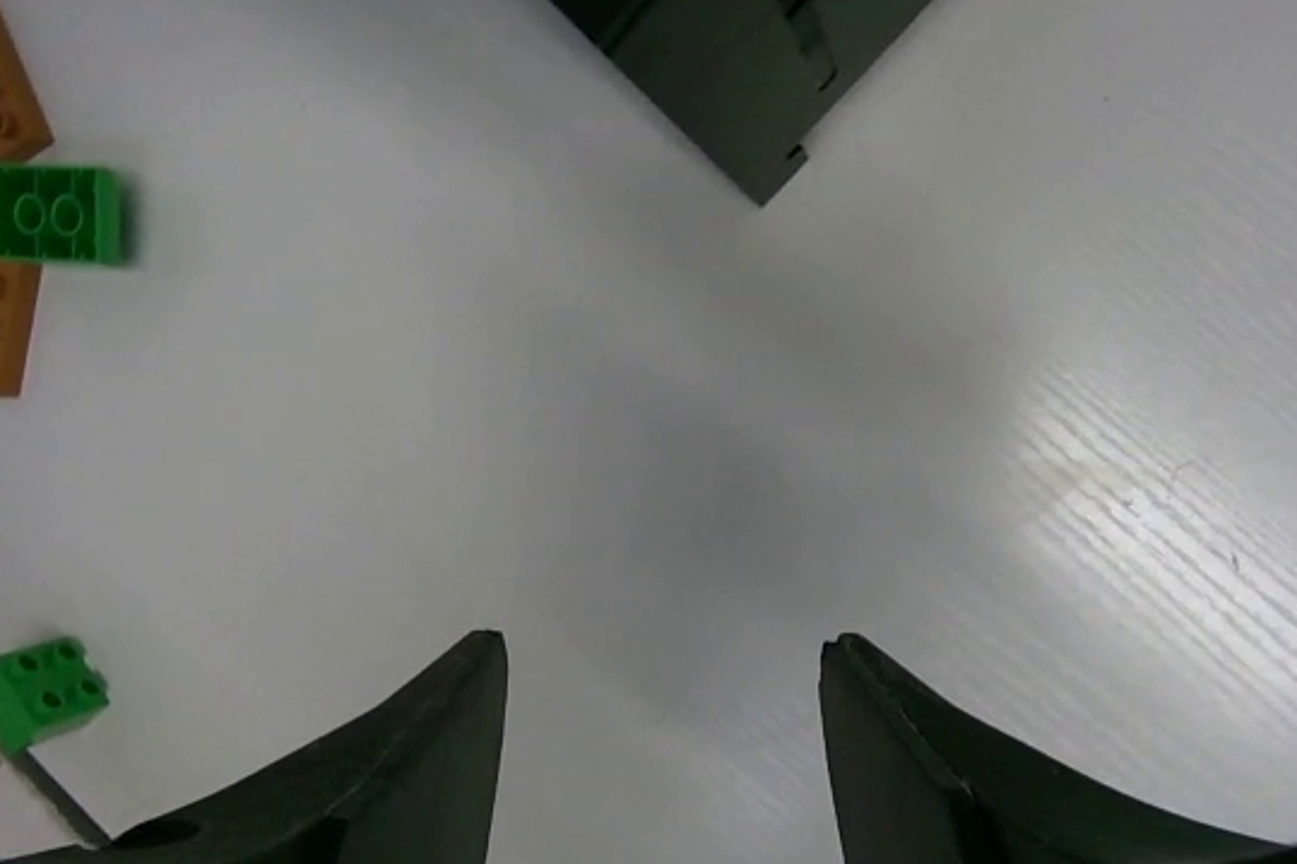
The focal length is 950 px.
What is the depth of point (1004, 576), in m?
0.266
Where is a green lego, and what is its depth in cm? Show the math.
Pixel: (39, 691)
Endpoints: (21, 651), (56, 733)
Apparent size = sqrt((56 - 21)^2 + (733 - 651)^2) = 89 px
Actual size: about 3.3 cm
Distance = focal length * actual size / apparent size = 950 * 3.3 / 89 = 35.2 cm
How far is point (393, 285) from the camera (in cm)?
30.6
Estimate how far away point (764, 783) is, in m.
0.292
